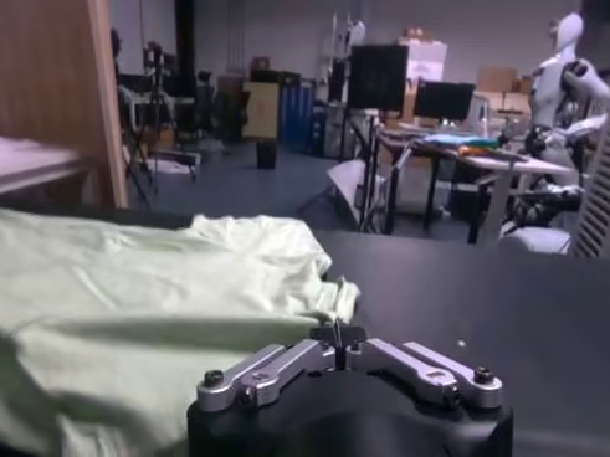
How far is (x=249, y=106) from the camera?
298.88 inches

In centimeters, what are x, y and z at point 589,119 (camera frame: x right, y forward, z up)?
(156.2, 219.2, 59.6)

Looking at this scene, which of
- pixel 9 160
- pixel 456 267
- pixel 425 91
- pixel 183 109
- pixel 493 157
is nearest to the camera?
pixel 456 267

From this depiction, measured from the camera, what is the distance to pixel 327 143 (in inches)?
257.89

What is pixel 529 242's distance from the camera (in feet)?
7.969

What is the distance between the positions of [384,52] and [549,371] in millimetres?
2049

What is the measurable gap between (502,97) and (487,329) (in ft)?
22.888

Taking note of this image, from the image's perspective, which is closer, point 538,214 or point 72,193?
point 72,193

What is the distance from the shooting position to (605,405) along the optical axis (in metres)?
0.289

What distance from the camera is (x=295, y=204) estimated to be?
383.8 centimetres

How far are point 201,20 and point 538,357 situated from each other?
8317 millimetres

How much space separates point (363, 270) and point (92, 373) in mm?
323

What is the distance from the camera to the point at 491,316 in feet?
1.322

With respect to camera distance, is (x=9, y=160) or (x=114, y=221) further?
(x=9, y=160)

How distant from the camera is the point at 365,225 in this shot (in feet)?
8.457

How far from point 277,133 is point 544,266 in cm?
746.9

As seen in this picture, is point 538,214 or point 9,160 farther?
point 538,214

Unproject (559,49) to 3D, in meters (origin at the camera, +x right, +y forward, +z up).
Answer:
(1.485, 2.339, 1.046)

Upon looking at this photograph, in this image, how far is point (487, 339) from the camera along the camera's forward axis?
1.194 feet

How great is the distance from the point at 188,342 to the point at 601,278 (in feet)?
1.695

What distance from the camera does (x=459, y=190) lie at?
380.3 centimetres

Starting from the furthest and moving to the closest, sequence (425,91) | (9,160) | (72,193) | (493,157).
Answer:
(425,91) → (493,157) → (72,193) → (9,160)

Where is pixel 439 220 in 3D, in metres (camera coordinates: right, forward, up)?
(1.193, 3.601, 0.071)
